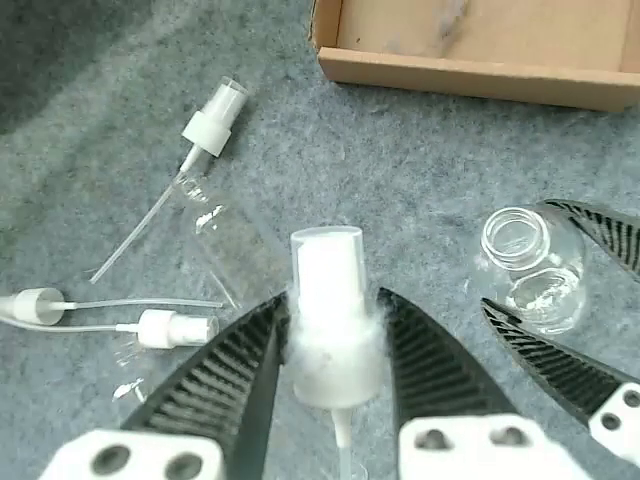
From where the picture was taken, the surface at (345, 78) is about 231 millimetres away.
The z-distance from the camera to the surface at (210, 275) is 267 millimetres.
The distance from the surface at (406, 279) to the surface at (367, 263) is 23 millimetres.
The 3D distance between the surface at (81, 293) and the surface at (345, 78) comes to 203 millimetres.
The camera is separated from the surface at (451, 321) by 249 millimetres.
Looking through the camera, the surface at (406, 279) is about 252 millimetres away.
